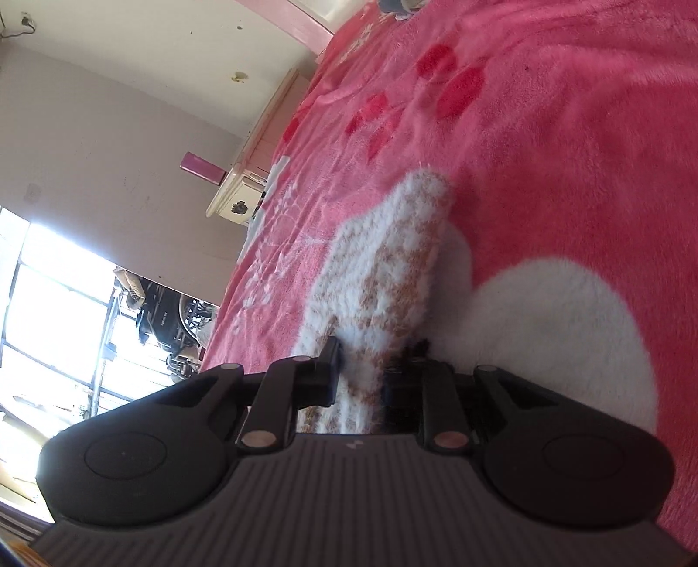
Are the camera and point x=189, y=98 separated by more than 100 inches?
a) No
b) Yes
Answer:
a
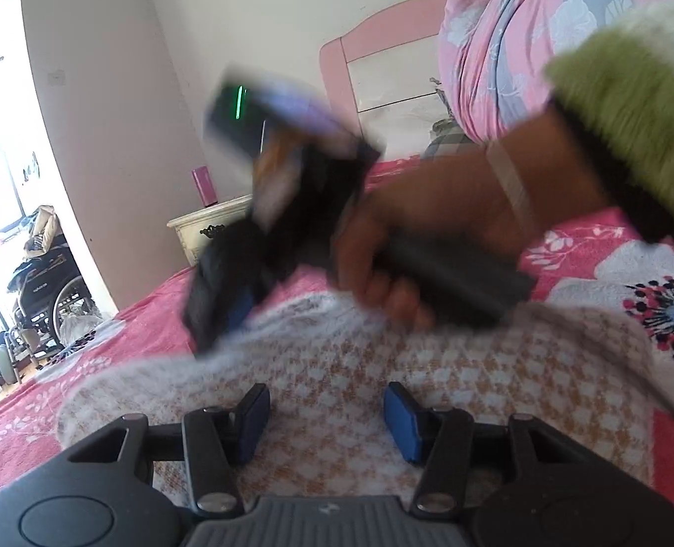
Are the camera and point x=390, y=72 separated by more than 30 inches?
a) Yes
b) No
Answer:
a
